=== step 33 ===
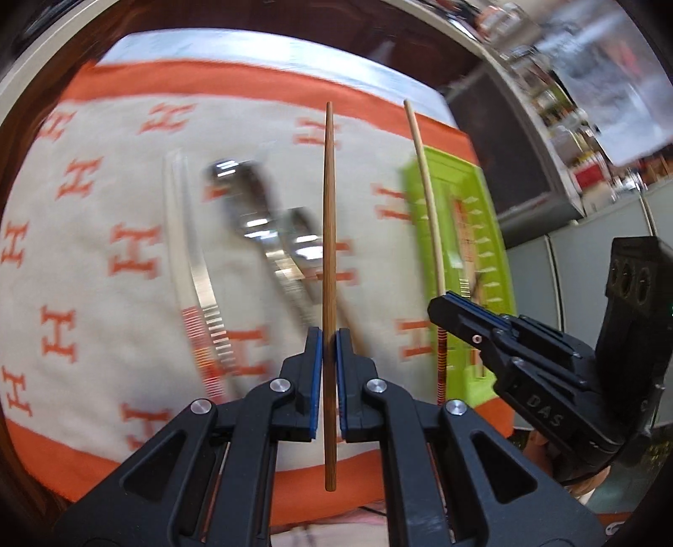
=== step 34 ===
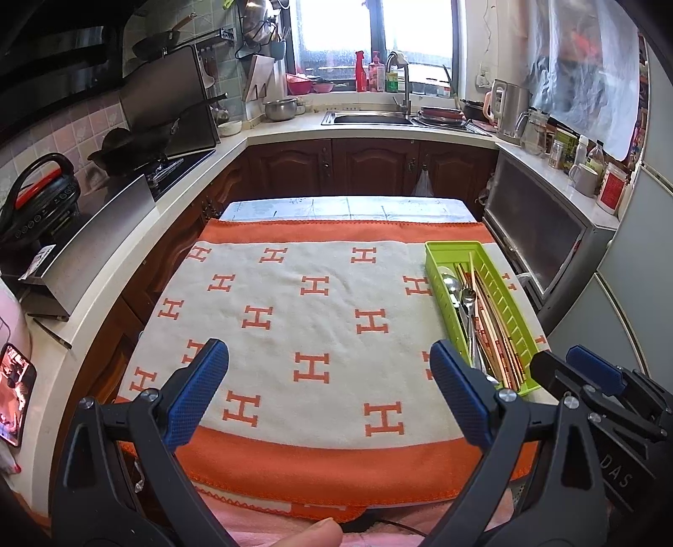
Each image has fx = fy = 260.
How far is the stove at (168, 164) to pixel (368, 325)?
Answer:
Around 31.4 in.
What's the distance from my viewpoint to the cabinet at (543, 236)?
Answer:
Around 24.7 in.
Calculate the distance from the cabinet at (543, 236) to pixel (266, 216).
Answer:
Around 33.2 in.
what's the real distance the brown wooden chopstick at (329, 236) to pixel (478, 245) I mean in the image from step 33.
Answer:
Around 10.4 in.
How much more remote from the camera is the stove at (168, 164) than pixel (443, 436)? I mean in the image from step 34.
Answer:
Around 18.5 in.
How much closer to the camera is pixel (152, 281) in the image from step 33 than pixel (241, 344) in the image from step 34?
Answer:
6.7 in.
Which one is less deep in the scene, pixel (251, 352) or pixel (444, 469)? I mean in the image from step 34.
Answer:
Pixel (444, 469).
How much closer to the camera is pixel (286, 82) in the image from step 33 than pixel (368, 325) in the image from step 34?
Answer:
3.4 in.
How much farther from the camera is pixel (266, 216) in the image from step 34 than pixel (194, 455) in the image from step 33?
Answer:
22.0 in.
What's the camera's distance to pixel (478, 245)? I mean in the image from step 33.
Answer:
Around 12.0 in.
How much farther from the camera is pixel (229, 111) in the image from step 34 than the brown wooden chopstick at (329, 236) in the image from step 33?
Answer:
32.9 in.
